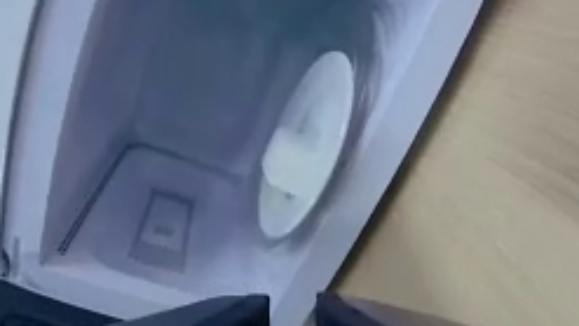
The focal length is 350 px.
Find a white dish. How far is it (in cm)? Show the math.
Position in the image: (308, 141)
Edges: (265, 235), (347, 58)
Apparent span = √((347 - 265)² + (235 - 58)²) = 195 px
Physical span ≈ 14.7 cm
Distance = focal length × physical span / apparent span = 350 × 14.7 / 195 = 26.4 cm
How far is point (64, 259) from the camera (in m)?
0.220
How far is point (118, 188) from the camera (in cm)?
34.9
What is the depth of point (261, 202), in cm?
29.5
